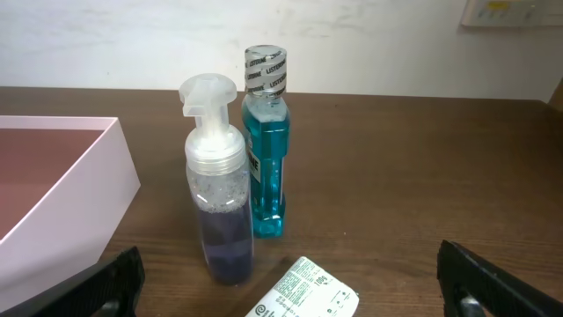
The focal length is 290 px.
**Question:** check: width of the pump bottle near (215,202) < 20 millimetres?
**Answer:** no

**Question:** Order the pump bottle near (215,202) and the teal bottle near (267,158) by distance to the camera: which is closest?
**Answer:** the pump bottle

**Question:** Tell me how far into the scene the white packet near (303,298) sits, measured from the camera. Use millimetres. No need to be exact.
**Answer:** 205 millimetres

